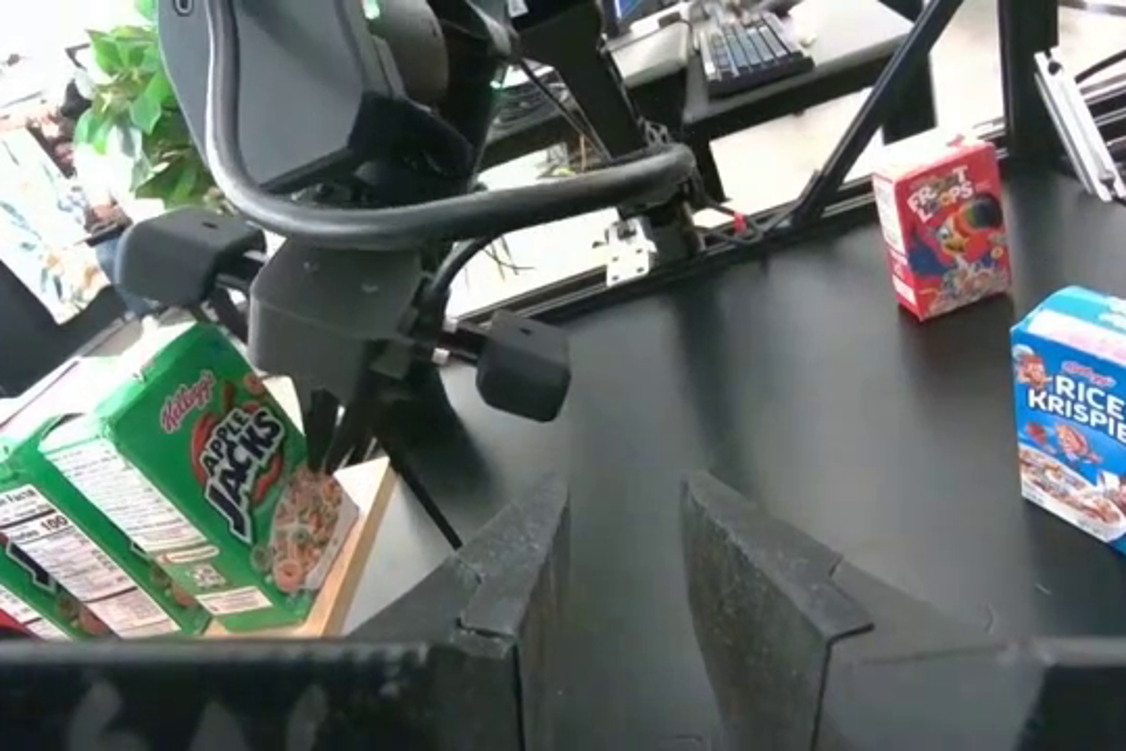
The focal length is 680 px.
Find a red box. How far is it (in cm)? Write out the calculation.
Location: (937, 180)
Endpoints: (927, 134), (961, 304)
Apparent span = sqrt((961 - 927)^2 + (304 - 134)^2) = 173 px
Physical span ≈ 13.2 cm
Depth = focal length * physical span / apparent span = 680 * 13.2 / 173 = 51.9 cm
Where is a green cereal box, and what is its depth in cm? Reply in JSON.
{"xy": [180, 451], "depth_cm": 27.0}
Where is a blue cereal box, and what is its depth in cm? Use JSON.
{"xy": [1116, 361], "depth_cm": 27.6}
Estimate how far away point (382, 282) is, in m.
0.231
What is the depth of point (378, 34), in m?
0.185
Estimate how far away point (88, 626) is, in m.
0.323
